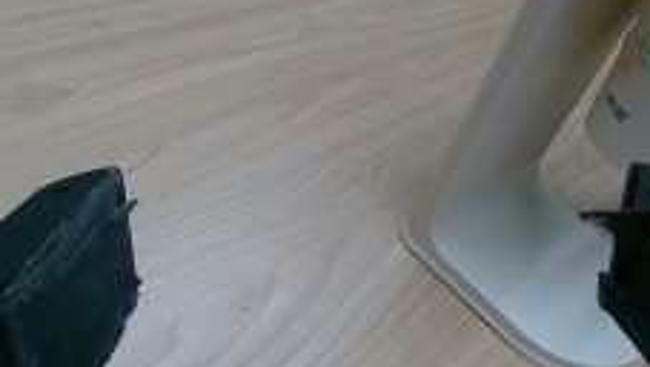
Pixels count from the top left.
the cream stand at (525, 184) camera depth ... 35.8 centimeters
camera-to-pixel (104, 282) distance ... 9.2 centimeters
